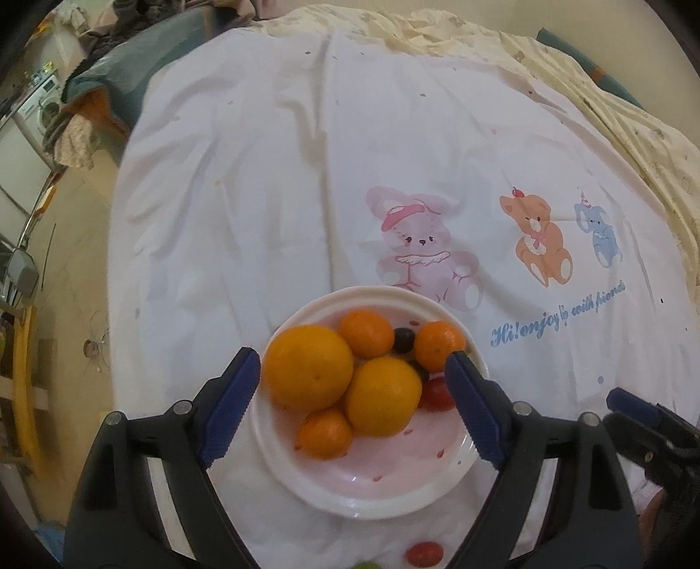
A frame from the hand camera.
Estimate the distance between the camera and point <195, 253>.
[1] 23.0 cm
[2] 89.6 cm
[3] 45.4 cm
[4] 11.7 cm
Answer:
[1]
what's the real distance point <146, 147> to point <359, 269>
[1] 29.5 cm
[2] 13.5 cm
Answer:
[1]
What's the range from the camera to point <359, 269>?
[1] 25.0 cm
[2] 12.6 cm
[3] 6.3 cm
[4] 3.2 cm
Answer:
[1]
In three-dimensional space, how far apart are point <159, 146> and point <191, 197>?
[1] 9.2 cm
[2] 4.5 cm
Answer:
[1]
How far back from the lens is point <191, 197>?
[1] 49.7 cm
[2] 25.2 cm
[3] 193.9 cm
[4] 98.2 cm
Answer:
[2]
Does point <481, 204> fall at a range of less than 10 cm from the camera?
[1] Yes
[2] No
Answer:
[2]
Estimate the distance between the camera and point <460, 286>.
[1] 17.7 cm
[2] 25.2 cm
[3] 12.4 cm
Answer:
[2]
Depth of point <159, 146> from the viewer?
[1] 8.1 cm
[2] 13.8 cm
[3] 23.5 cm
[4] 40.0 cm
Answer:
[3]
